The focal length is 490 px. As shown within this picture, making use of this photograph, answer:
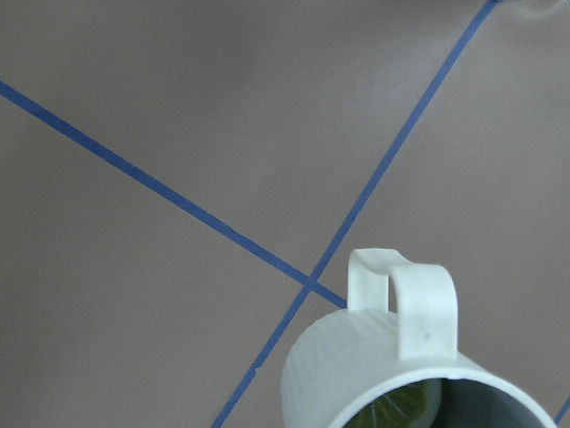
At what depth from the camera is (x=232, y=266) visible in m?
0.473

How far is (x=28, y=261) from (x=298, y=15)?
0.329 m

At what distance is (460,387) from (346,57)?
0.361m

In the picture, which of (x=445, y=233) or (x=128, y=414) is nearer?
(x=128, y=414)

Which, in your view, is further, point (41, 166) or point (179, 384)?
point (179, 384)

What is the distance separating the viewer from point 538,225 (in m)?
0.575

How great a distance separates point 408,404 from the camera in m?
0.203

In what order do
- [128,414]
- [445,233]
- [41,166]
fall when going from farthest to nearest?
[445,233]
[128,414]
[41,166]

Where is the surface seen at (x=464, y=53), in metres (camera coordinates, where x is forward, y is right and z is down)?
(0.516, 0.184, -0.165)

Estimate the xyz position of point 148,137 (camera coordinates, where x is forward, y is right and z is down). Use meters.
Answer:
(0.435, -0.122, -0.068)

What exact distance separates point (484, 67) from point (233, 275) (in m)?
0.339

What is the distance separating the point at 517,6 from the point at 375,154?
0.717 ft

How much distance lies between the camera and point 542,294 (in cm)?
59.0

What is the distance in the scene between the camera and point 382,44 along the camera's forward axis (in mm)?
489

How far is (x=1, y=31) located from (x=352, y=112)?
31.5 centimetres

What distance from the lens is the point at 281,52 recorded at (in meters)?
0.461

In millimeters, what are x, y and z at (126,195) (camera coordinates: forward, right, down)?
(436, -142, -17)

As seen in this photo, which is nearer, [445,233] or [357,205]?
[357,205]

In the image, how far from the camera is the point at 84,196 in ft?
1.397

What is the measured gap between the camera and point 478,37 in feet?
1.701

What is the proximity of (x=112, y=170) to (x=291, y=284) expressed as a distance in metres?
0.204

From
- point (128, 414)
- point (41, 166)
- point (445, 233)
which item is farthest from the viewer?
point (445, 233)

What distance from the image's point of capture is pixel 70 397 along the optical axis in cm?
44.3
